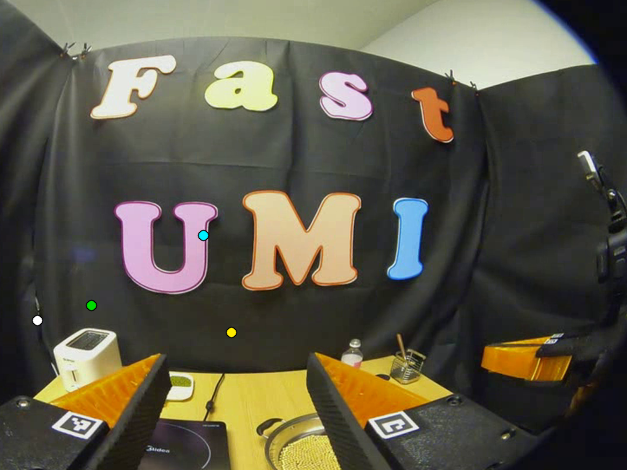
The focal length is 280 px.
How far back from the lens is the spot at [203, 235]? 26.5 inches
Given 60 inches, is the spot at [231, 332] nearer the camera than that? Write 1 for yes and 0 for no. 1
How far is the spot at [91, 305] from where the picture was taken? 22.6 inches
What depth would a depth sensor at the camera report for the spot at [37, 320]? 19.6 inches
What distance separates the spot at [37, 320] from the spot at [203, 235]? 25.8 inches
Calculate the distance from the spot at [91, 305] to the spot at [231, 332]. 16.6 inches
